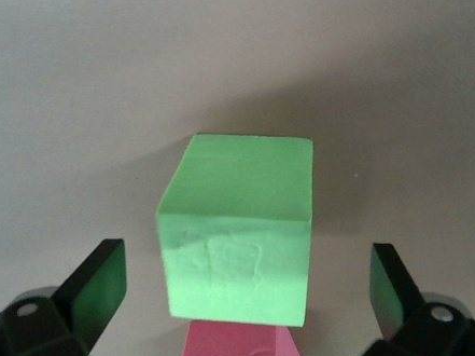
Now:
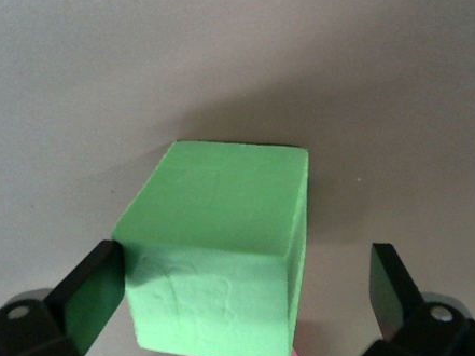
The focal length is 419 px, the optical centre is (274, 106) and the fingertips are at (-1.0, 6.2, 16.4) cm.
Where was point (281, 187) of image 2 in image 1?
[296, 169]
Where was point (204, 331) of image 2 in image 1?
[232, 295]
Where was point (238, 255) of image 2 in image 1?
[270, 222]
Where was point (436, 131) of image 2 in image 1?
[426, 133]
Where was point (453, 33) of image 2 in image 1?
[441, 49]
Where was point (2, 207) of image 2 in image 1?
[37, 188]
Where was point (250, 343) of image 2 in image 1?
[273, 302]
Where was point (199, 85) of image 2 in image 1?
[221, 85]
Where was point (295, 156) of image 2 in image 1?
[304, 145]
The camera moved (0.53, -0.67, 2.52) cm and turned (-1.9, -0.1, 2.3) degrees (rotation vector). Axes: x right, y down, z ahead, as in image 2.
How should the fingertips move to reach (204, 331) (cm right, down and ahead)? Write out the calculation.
Same point in image 1: (232, 295)
Lens distortion: small
With the camera's turn undone = (232, 295) rotated by (1.9, 0.1, -2.3) degrees = (241, 280)
Disparity in y = 280 − 331 = -51 px
Pixels from centre = 280 − 106 = 174 px
Depth = (focal length × move down − pixels from centre × move ahead) / disparity = (419 × (-0.67) − 174 × 2.52) / (-51) = (-280.73 − 438.48) / (-51) = -719.21 / (-51) = 14.1 cm
Right of the camera = (x − centre x) × depth / focal length = (204 − 274) × 14.1 / 419 = -2.4 cm
Down from the camera = (y − centre y) × depth / focal length = (331 − 106) × 14.1 / 419 = 7.6 cm
From the fingertips = (right, down, depth) − fingertips = (-2.4, 7.6, 14.1) − (-1.0, 6.2, 16.4) = (-1.4, 1.4, -2.3) cm
Between the fingers? maybe
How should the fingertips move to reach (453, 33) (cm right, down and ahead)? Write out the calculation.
Same point in image 1: (441, 49)
Lens distortion: small
With the camera's turn undone = (441, 49) rotated by (1.9, 0.1, -2.3) degrees = (440, 28)
Disparity in x = 440 − 453 = -13 px
Pixels from centre = 440 − 274 = 166 px
Depth = (focal length × move right − pixels from centre × move ahead) / disparity = (419 × 0.53 − 166 × 2.52) / (-13) = (222.07 − 418.32) / (-13) = -196.25 / (-13) = 15.1 cm
Right of the camera = (x − centre x) × depth / focal length = (453 − 274) × 15.1 / 419 = 6.5 cm
Down from the camera = (y − centre y) × depth / focal length = (33 − 106) × 15.1 / 419 = -2.6 cm
From the fingertips = (right, down, depth) − fingertips = (6.5, -2.6, 15.1) − (-1.0, 6.2, 16.4) = (7.5, -8.8, -1.3) cm
Between the fingers? no
